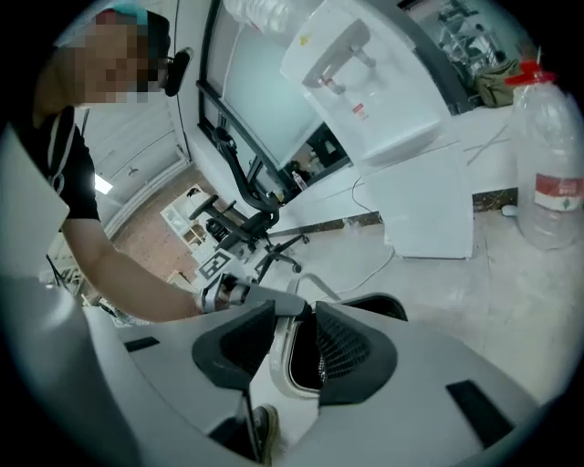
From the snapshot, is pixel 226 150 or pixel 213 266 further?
pixel 226 150

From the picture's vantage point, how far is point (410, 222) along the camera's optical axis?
1.236ft

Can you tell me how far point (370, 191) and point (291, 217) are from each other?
1.144m

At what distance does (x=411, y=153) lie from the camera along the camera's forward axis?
24.8 centimetres

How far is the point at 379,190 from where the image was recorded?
1.271ft

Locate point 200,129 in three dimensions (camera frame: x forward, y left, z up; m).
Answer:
(1.915, 1.772, 1.984)

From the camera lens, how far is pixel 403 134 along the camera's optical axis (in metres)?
0.231

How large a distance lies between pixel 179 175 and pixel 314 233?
11.432 feet

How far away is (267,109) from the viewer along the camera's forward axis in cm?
106.7

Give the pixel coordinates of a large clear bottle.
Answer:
[552,178]

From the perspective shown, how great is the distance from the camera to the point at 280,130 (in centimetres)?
119.1

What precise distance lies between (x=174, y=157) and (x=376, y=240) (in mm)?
4145

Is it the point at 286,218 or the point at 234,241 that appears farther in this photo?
the point at 286,218

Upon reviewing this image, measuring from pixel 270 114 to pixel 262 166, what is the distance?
2.712ft

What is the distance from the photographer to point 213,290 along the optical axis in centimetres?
17.1

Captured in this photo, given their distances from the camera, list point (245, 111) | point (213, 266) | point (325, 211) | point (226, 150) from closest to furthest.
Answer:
point (213, 266) → point (226, 150) → point (325, 211) → point (245, 111)

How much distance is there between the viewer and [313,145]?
1158 millimetres

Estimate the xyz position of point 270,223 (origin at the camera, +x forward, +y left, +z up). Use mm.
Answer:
(1053, 186, 95)
